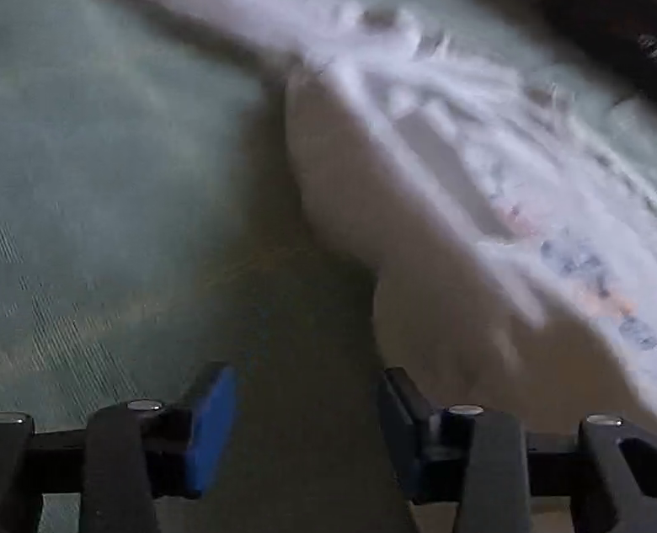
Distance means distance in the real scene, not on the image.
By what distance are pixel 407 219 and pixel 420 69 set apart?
0.657 ft

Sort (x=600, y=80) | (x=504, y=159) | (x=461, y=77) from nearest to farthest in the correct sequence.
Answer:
(x=504, y=159) → (x=461, y=77) → (x=600, y=80)

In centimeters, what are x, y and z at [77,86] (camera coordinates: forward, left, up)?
(30.0, 13.0, 9.3)

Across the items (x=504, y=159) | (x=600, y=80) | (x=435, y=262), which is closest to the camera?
(x=435, y=262)

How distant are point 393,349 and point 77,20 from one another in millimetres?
274

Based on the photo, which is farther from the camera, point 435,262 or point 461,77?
point 461,77

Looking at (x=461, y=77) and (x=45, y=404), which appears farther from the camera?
(x=461, y=77)

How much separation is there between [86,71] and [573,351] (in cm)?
27.7

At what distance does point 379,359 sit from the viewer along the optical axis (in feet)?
0.812

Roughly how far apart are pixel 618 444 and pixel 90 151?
0.257m

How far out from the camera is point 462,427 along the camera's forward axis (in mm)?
97

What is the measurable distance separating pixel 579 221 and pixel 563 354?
0.198 metres

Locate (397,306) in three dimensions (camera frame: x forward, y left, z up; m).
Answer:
(0.235, -0.026, -0.015)

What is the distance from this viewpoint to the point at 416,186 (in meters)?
0.259

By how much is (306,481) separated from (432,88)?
0.891 feet

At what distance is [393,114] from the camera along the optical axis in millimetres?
340

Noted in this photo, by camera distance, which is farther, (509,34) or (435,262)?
(509,34)

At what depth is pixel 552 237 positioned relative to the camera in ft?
1.082

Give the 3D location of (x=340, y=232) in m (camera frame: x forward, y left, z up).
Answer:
(0.269, -0.005, 0.014)

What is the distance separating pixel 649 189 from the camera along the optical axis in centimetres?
42.2

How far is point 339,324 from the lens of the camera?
0.827ft

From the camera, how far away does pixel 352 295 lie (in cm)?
26.4

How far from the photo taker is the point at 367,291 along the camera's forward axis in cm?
26.8
